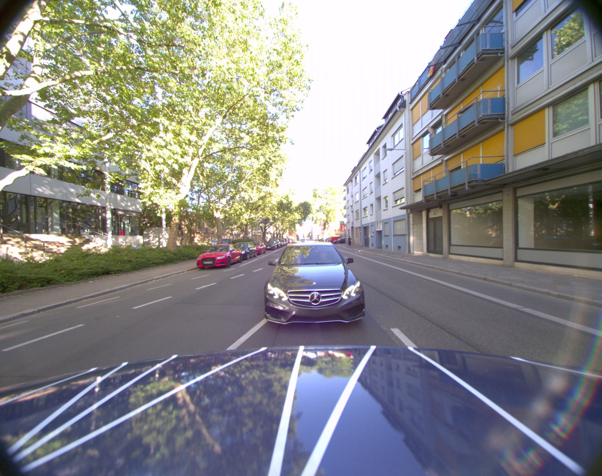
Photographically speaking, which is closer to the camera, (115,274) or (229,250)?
(115,274)

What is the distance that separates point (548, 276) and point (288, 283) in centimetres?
977

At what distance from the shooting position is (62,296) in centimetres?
683

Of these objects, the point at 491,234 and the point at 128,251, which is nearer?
the point at 128,251

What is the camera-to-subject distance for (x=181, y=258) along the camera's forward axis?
1464cm

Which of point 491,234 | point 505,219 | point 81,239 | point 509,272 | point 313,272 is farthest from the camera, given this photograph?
point 81,239

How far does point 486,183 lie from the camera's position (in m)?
8.98

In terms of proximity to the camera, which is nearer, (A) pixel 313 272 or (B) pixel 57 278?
(A) pixel 313 272

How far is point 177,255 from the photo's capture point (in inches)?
576

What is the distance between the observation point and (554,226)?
12701 mm

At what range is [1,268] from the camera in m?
6.41

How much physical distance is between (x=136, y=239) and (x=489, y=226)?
35.3 metres

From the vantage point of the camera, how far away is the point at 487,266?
1003 centimetres

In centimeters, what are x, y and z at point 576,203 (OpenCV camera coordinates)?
(1647, -220, 1269)

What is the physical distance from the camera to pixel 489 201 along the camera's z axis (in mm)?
10049

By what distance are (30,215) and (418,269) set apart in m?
28.4

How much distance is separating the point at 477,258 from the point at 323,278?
1074 centimetres

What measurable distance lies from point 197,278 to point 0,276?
217 inches

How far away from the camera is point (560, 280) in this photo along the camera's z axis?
693 cm

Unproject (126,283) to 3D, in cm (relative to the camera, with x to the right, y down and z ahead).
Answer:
(-730, 179, 879)

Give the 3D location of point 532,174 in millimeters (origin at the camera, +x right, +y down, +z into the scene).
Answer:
(7871, -2253, 7227)

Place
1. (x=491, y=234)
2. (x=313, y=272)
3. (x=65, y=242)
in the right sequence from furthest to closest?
(x=65, y=242) > (x=491, y=234) > (x=313, y=272)

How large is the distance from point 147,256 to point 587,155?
61.2ft
